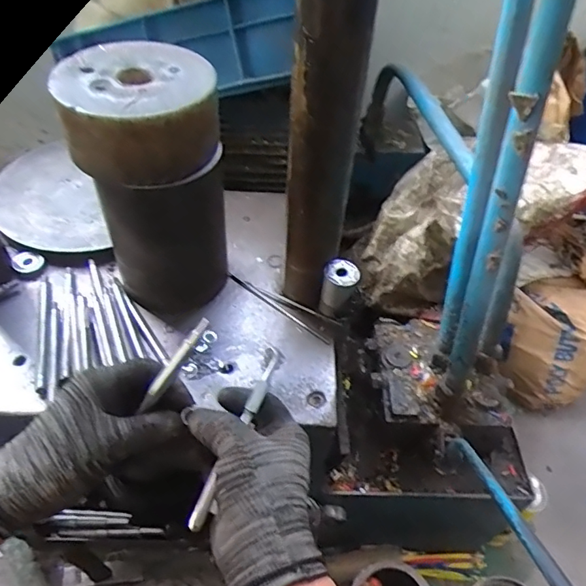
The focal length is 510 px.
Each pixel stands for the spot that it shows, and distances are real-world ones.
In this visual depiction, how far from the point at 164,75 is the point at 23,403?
14.31 inches

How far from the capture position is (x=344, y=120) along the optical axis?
0.464 meters

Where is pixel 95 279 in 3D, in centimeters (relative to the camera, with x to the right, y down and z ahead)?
(-25.3, -1.7, 65.8)

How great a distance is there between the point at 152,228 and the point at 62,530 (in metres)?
0.563

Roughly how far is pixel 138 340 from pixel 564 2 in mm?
518

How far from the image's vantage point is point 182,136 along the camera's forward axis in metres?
0.478

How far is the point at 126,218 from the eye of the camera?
539 millimetres

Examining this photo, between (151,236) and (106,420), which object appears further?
(151,236)

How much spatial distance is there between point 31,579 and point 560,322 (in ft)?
3.315

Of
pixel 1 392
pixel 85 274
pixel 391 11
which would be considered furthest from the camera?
pixel 391 11

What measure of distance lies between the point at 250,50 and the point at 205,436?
53.8cm

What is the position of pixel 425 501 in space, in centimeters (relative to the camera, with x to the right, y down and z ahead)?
(17.5, 27.5, 68.0)

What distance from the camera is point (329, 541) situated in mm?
781

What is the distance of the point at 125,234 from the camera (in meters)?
0.573

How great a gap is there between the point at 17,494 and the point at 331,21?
40.6 centimetres

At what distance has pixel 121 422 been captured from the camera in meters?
0.384

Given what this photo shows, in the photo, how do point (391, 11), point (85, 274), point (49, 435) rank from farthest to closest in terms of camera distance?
point (391, 11), point (85, 274), point (49, 435)

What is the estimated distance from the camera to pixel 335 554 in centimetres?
81.1

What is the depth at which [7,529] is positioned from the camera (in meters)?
0.355

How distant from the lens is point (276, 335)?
0.600m

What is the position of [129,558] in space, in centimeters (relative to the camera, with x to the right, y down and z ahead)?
(-26.3, 42.6, 82.5)

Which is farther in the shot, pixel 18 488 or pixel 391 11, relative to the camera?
pixel 391 11
